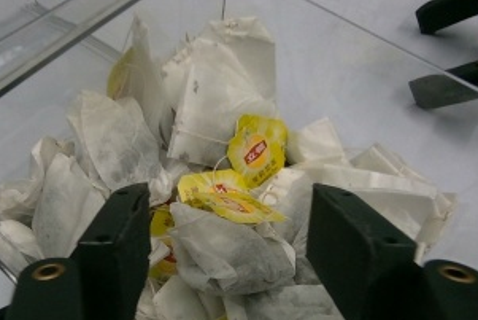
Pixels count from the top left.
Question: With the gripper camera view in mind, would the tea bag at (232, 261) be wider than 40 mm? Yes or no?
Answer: no

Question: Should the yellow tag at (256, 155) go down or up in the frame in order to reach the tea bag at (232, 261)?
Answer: down

